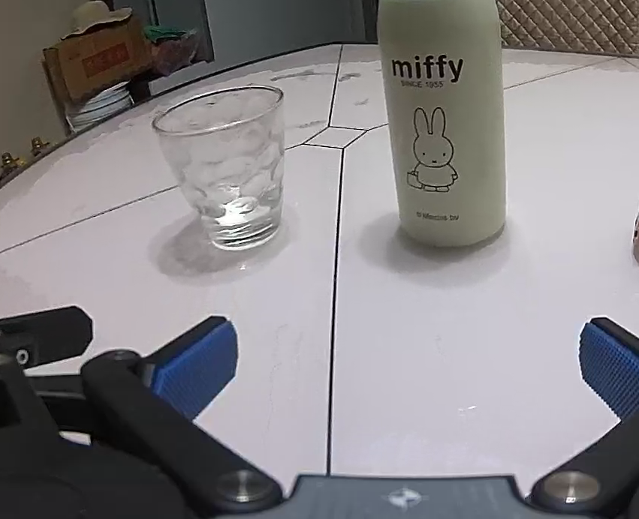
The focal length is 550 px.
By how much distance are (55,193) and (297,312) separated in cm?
34.1

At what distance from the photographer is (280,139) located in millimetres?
335

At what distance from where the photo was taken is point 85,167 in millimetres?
553

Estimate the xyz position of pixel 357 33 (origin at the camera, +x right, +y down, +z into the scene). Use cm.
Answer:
(21.1, -140.6, 326.0)

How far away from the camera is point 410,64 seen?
0.263 metres

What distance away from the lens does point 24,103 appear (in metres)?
2.123

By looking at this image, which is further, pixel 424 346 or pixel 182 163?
pixel 182 163

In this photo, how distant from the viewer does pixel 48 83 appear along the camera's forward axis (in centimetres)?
219.3

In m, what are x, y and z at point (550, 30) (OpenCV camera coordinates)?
(0.563, -0.560, 1.197)

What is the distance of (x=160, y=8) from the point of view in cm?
245.7

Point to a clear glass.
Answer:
[225,167]

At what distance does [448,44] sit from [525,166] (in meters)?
0.181

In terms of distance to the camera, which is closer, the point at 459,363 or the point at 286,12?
the point at 459,363

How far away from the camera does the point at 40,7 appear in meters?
2.039

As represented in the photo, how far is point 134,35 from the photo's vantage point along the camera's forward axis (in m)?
2.153

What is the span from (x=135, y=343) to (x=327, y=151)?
253 millimetres

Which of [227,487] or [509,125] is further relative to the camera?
[509,125]

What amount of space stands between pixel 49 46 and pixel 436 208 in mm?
2403
